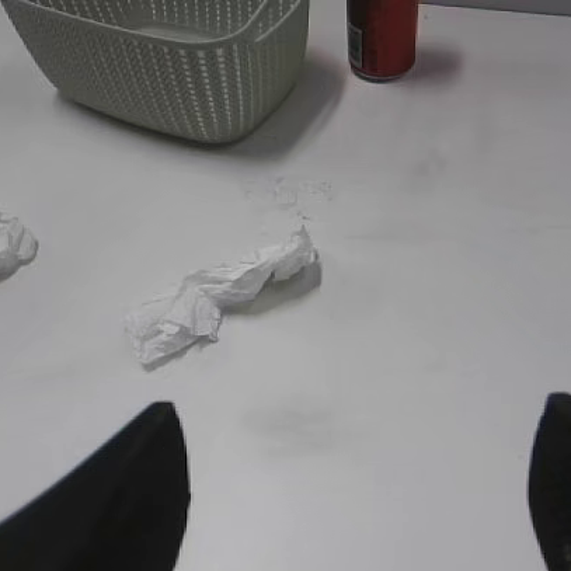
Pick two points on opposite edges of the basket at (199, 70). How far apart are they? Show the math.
Physical size: about 19.0 cm
Edge pixels: (42, 71), (299, 71)
Size in the image = 299 - 42 = 257 px
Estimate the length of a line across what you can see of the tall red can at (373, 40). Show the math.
Physical size: about 5.2 cm
Edge pixels: (348, 40), (415, 40)
Size in the image = 415 - 348 = 67 px
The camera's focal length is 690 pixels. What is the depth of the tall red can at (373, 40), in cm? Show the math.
Distance from the camera = focal length * physical size / size in the image = 690 * 5.2 / 67 = 53.6 cm
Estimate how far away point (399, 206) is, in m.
0.462
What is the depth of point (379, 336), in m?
0.395
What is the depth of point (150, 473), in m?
0.100
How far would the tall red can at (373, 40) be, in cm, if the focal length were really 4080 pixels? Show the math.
Distance from the camera = focal length * physical size / size in the image = 4080 * 5.2 / 67 = 316.7 cm
